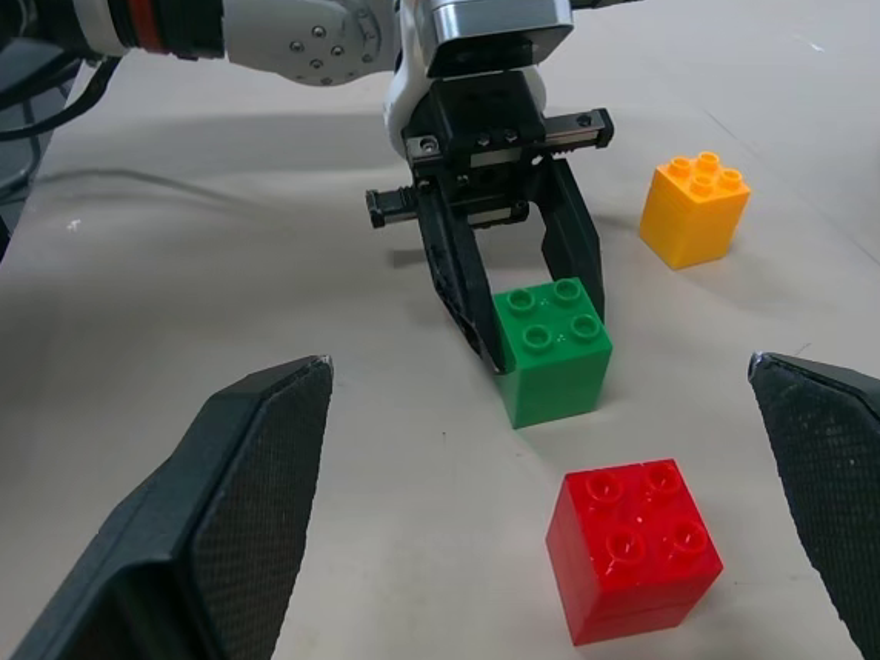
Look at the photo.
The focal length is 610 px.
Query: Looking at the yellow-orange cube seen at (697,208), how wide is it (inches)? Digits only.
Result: 1.6
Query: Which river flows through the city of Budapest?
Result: The Danube
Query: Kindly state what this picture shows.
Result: The picture shows a robotic gripper and several colourful toy blocks on a light surface, seen from between the dark fingers of another gripper.
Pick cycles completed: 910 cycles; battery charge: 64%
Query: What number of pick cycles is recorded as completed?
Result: 910 cycles
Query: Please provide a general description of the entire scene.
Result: A robotic arm with a black two-fingered gripper reaches over a light-coloured surface, where toy blocks in green, red and yellow-orange are visible. The green block is between the fingers of that gripper, while the other two stand apart on the surface. Two dark gripper fingers belonging to the camera's own side appear at the left and right edges.
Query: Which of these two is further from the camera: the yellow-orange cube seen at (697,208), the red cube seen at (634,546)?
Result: yellow-orange cube
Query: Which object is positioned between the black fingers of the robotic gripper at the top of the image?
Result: A green toy block is between the gripper's black fingers.
